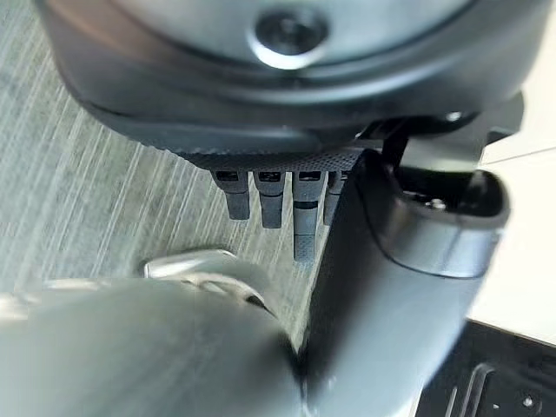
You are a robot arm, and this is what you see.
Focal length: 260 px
the spot at pixel (73, 245) rearward offset from the spot at pixel (117, 393): 457 mm.
the spot at pixel (72, 300) camera range: 71 mm.
direct distance the spot at pixel (117, 393)–the spot at pixel (73, 245): 600 mm.
distance from camera to the spot at pixel (58, 55): 46 mm.
range to the spot at pixel (174, 184): 579 mm.
